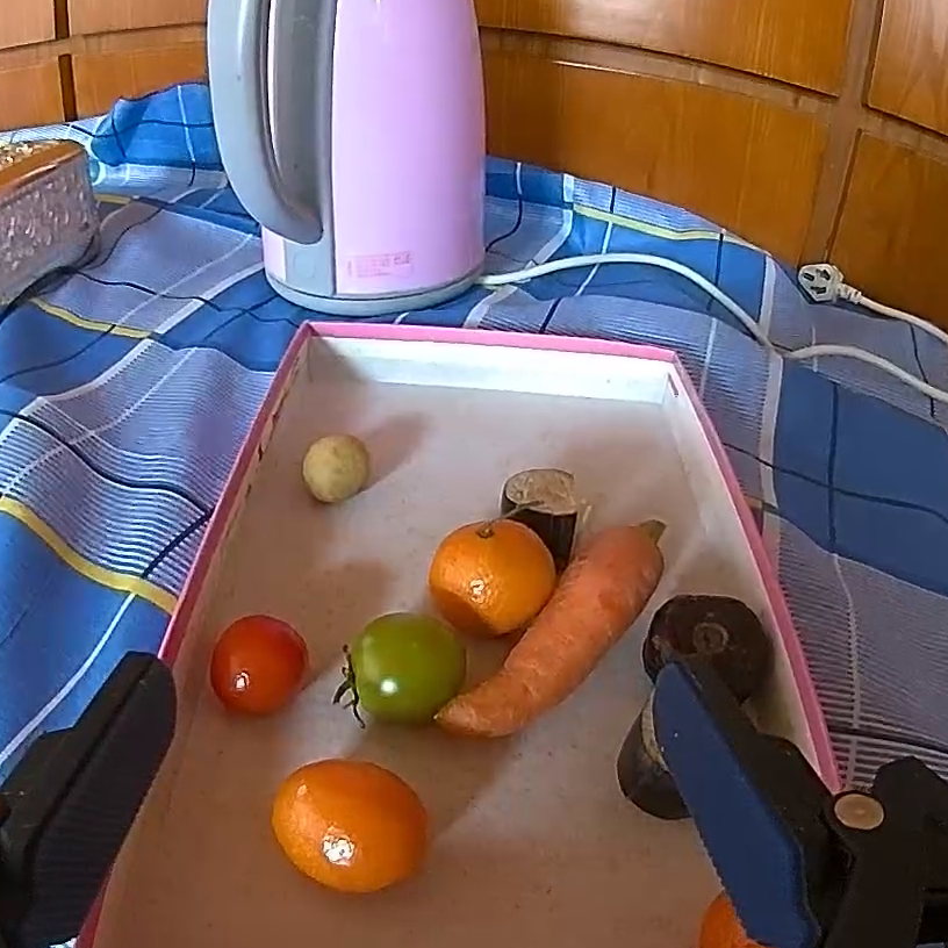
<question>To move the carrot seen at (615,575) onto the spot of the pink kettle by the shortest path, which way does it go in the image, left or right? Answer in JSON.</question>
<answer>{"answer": "left"}</answer>
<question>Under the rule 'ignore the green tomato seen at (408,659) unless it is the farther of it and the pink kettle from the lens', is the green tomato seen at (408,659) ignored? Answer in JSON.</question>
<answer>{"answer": "yes"}</answer>
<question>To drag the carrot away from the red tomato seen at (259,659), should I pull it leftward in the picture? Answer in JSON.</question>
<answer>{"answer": "no"}</answer>
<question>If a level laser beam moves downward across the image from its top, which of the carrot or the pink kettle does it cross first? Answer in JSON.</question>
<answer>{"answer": "the pink kettle"}</answer>
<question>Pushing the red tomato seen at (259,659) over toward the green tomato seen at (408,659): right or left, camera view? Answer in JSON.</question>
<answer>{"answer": "right"}</answer>
